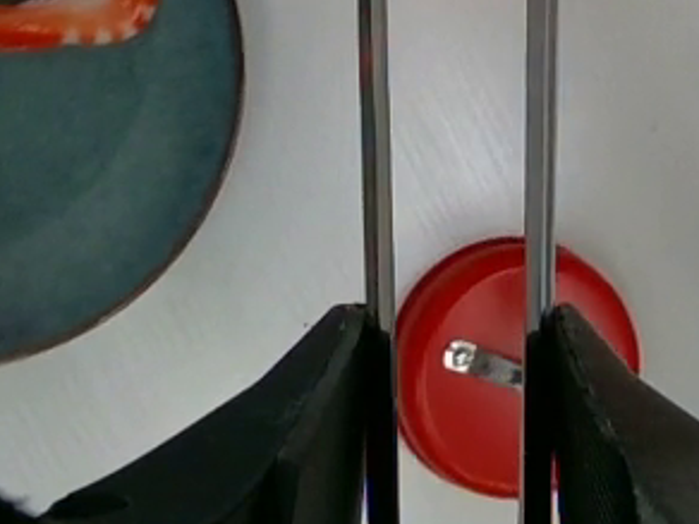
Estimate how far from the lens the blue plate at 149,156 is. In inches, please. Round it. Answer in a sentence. The blue plate at 149,156 sits 14 inches from the camera.
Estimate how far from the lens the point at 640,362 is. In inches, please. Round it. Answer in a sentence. The point at 640,362 sits 16 inches from the camera.
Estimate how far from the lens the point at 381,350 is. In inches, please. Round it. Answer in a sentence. The point at 381,350 sits 6 inches from the camera.
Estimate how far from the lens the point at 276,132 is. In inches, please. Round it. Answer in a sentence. The point at 276,132 sits 15 inches from the camera.
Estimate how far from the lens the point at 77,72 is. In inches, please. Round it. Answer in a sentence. The point at 77,72 sits 14 inches from the camera.
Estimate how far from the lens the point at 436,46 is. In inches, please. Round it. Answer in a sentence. The point at 436,46 sits 15 inches from the camera.
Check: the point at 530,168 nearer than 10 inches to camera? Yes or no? No.
